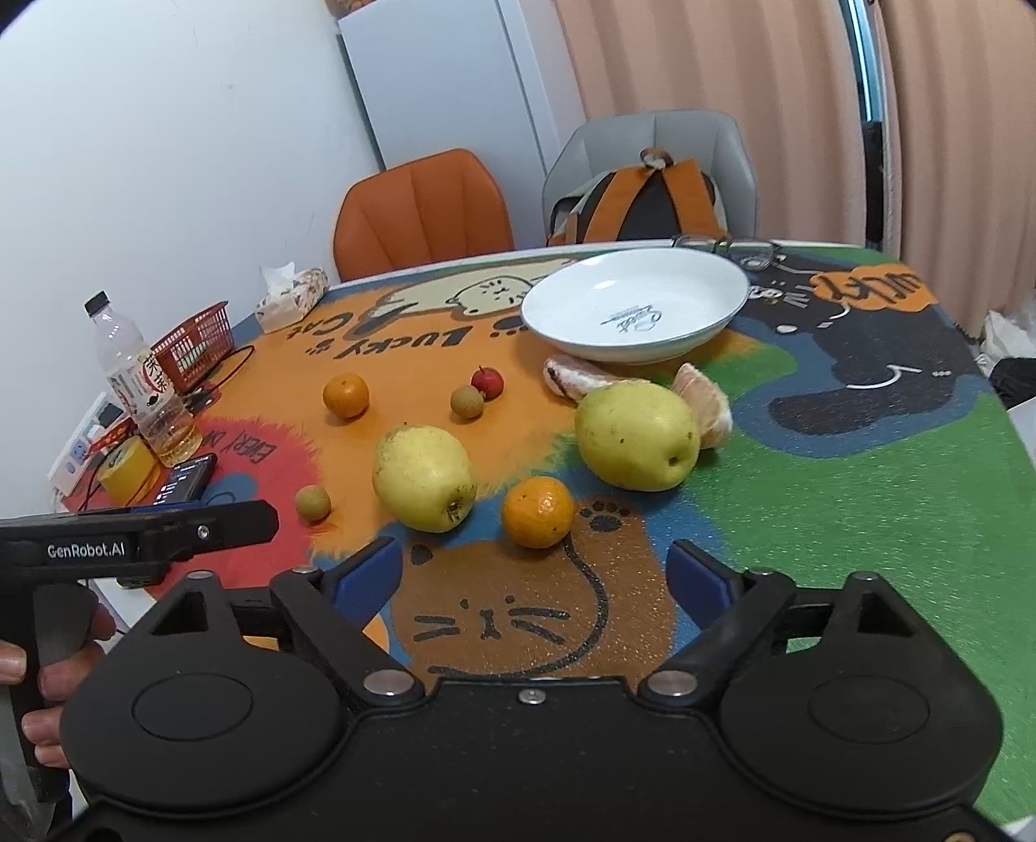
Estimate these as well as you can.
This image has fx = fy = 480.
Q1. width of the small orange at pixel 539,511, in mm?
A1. 40 mm.

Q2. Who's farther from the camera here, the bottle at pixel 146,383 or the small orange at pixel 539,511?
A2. The bottle.

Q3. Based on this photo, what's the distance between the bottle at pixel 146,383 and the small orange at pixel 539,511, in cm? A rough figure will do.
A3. 47 cm.

